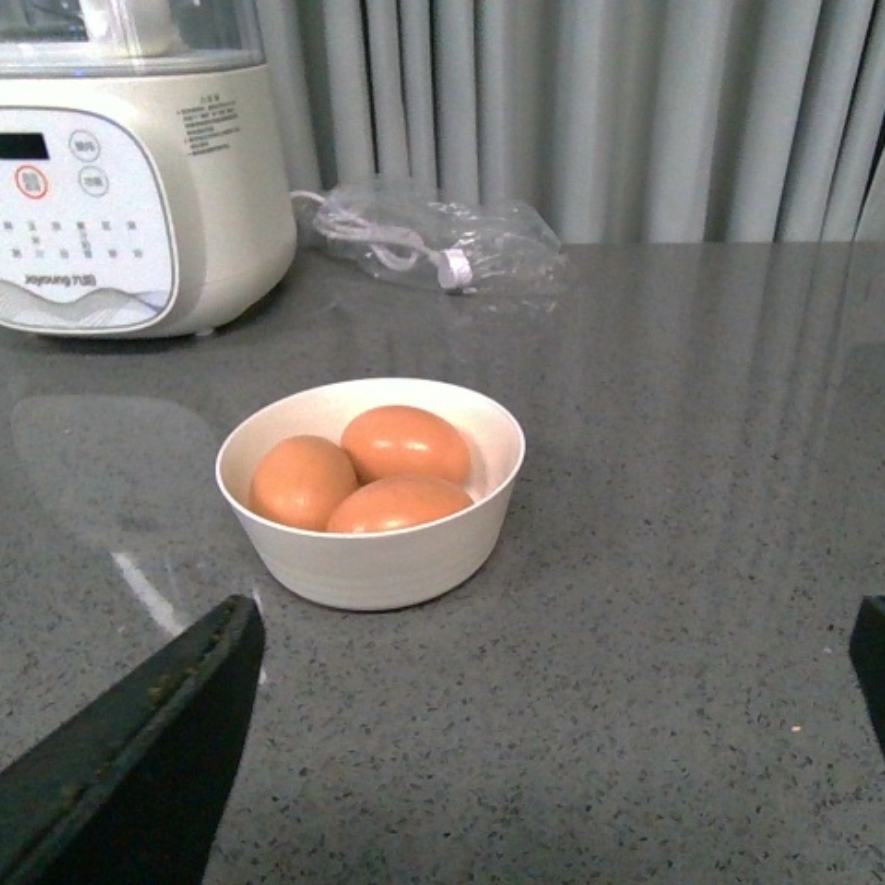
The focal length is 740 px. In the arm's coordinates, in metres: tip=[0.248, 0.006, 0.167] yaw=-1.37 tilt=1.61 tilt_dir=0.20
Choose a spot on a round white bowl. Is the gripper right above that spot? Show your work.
Round white bowl: pixel (389, 570)
Where the gripper would land: below the picture
Gap right in the picture ≈ -0.041 m
Gap up in the picture ≈ 0.123 m
Picture right, in the arm's axes = (cos(yaw), sin(yaw)) = (cos(-1.37), sin(-1.37)) = (0.199, -0.980)
Picture up, in the arm's axes = (-sin(yaw), cos(yaw)) = (0.980, 0.199)
Move = gap right × picture right + gap up × picture up = -0.041 × (0.199, -0.980) + 0.123 × (0.980, 0.199) = (0.112, 0.065) m
Target = tip + move = (0.248, 0.006) + (0.112, 0.065) = (0.360, 0.071) m
Distance to move = √(0.112² + 0.065²) = 0.129 m
Lined up (within 0.02 m)? 0.129 ≥ 0.02, so no
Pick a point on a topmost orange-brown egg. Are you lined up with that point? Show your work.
Topmost orange-brown egg: pixel (393, 441)
Where the gripper would land: below the picture
Gap right in the picture ≈ -0.047 m
Gap up in the picture ≈ 0.191 m
Picture right, in the arm's axes = (cos(yaw), sin(yaw)) = (cos(-1.37), sin(-1.37)) = (0.199, -0.980)
Picture up, in the arm's axes = (-sin(yaw), cos(yaw)) = (0.980, 0.199)
Move = gap right × picture right + gap up × picture up = -0.047 × (0.199, -0.980) + 0.191 × (0.980, 0.199) = (0.178, 0.084) m
Target = tip + move = (0.248, 0.006) + (0.178, 0.084) = (0.426, 0.090) m
Distance to move = √(0.178² + 0.084²) = 0.197 m
Lined up (within 0.02 m)? 0.197 ≥ 0.02, so no
